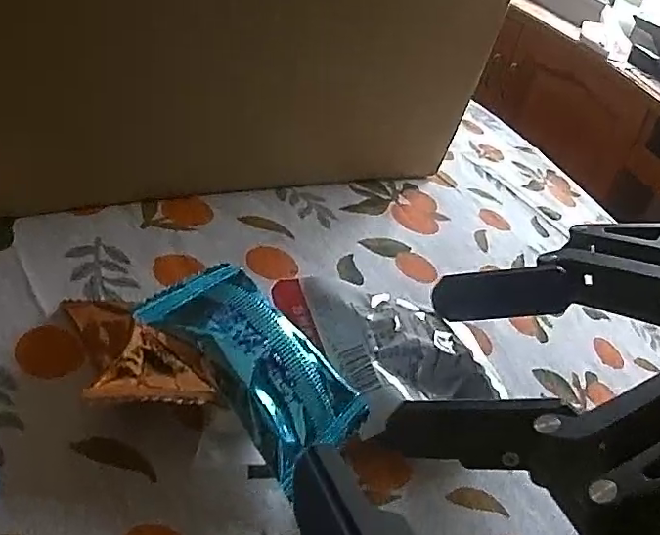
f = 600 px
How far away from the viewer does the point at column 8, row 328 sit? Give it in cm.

About 16.5 cm.

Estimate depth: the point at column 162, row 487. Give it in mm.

146 mm or so.

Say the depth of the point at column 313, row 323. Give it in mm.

Around 202 mm.

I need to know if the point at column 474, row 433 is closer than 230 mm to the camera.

yes

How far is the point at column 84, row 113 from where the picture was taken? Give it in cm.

Roughly 19.0 cm from the viewpoint.

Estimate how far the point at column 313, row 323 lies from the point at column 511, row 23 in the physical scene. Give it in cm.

Best guess: 146.3 cm.

